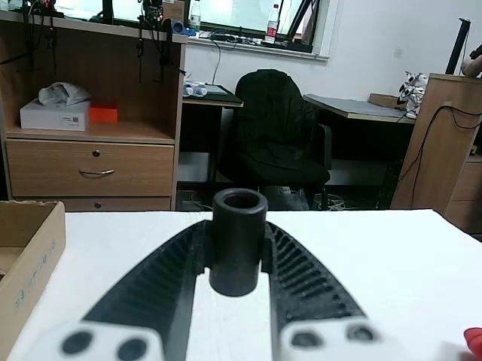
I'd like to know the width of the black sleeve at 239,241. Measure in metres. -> Approximately 0.018 m.
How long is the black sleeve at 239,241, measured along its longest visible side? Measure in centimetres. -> Probably 4.2 cm.
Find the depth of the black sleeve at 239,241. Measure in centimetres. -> 12.3 cm or so.
